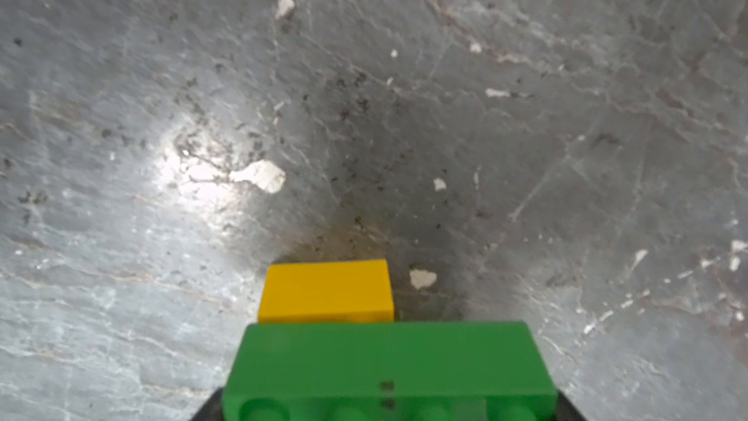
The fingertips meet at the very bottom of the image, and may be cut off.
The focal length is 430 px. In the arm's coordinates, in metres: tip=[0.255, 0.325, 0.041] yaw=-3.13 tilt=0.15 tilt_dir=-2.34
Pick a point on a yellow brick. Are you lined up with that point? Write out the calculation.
Yellow brick: pixel (326, 290)
Where the gripper would land: (397, 410)
Error right in the image ≈ -0.016 m
Error up in the image ≈ 0.013 m
Image right, in the arm's axes = (cos(yaw), sin(yaw)) = (cos(-3.13), sin(-3.13)) = (-1.000, -0.012)
Image up, in the arm's axes = (-sin(yaw), cos(yaw)) = (0.012, -1.000)
Move = error right · image right + error up · image up = -0.016 · (-1.000, -0.012) + 0.013 · (0.012, -1.000) = (0.016, -0.013) m
Target = tip + move = (0.255, 0.325) + (0.016, -0.013) = (0.271, 0.312) m
Length of the move = √(0.016² + (-0.013)²) = 0.021 m
Lined up (within 0.02 m)? 0.021 ≥ 0.02, so no
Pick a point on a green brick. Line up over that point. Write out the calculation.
Green brick: pixel (386, 358)
Where the gripper would land: (397, 410)
Error right in the image ≈ -0.002 m
Error up in the image ≈ 0.008 m
Image right, in the arm's axes = (cos(yaw), sin(yaw)) = (cos(-3.13), sin(-3.13)) = (-1.000, -0.012)
Image up, in the arm's axes = (-sin(yaw), cos(yaw)) = (0.012, -1.000)
Move = error right · image right + error up · image up = -0.002 · (-1.000, -0.012) + 0.008 · (0.012, -1.000) = (0.002, -0.008) m
Target = tip + move = (0.255, 0.325) + (0.002, -0.008) = (0.257, 0.317) m
Length of the move = √(0.002² + (-0.008)²) = 0.008 m
Already lined up (within 0.02 m)? 0.008 < 0.02, so yes
